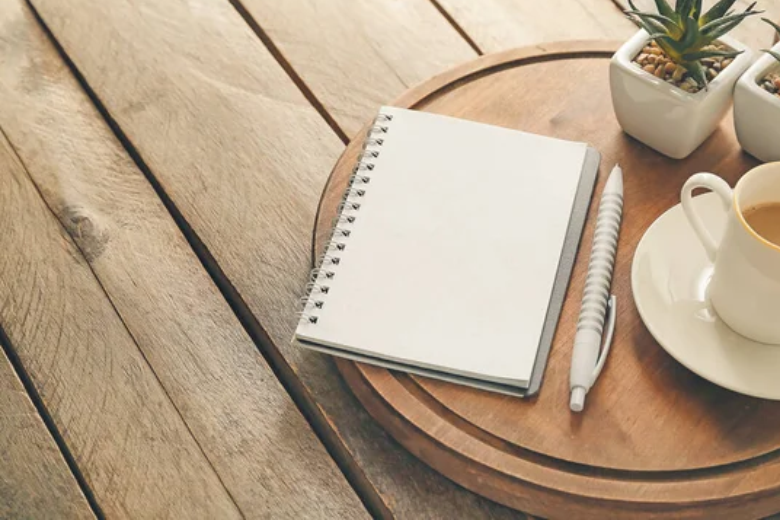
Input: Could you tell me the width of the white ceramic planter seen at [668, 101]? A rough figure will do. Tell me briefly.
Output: Probably around 6 cm.
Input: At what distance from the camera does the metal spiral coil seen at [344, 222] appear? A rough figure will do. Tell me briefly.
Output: Estimated at 76 cm.
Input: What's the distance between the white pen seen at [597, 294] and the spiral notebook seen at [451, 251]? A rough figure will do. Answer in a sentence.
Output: It's about 7 cm.
